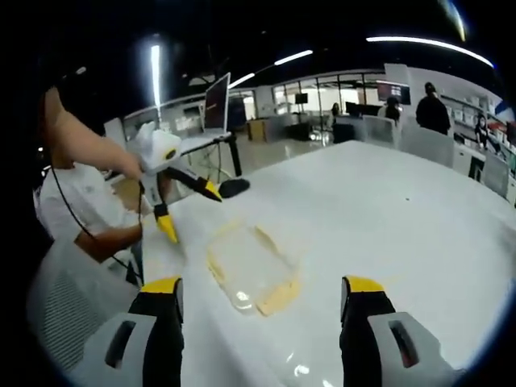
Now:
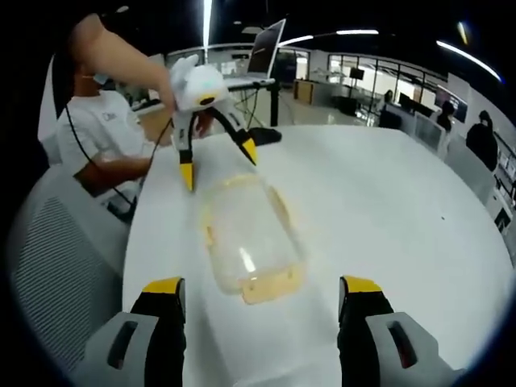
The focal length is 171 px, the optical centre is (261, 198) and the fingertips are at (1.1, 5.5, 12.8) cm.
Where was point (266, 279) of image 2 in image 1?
[275, 292]
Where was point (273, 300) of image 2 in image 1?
[284, 306]
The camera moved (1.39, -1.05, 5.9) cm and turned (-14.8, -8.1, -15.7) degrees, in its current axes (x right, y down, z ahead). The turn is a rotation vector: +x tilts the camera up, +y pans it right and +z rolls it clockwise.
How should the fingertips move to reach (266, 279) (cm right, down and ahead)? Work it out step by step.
Match in image 1: (275, 292)
Lens distortion: too large to triangulate
Depth by eye: about 17.3 cm
Right of the camera: about 0.6 cm
Down from the camera: about 8.9 cm
Offset = (right, down, depth) - fingertips = (0.6, 8.9, 17.3) - (1.1, 5.5, 12.8) = (-0.5, 3.4, 4.5) cm
Between the fingers? no
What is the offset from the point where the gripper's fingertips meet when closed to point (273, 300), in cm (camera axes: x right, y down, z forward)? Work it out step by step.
Match in image 1: (284, 306)
Lens distortion: too large to triangulate
Depth by eye: about 15.5 cm
Right of the camera: about 1.3 cm
Down from the camera: about 10.6 cm
Offset = (right, down, depth) - fingertips = (1.3, 10.6, 15.5) - (1.1, 5.5, 12.8) = (0.2, 5.1, 2.7) cm
Between the fingers? no
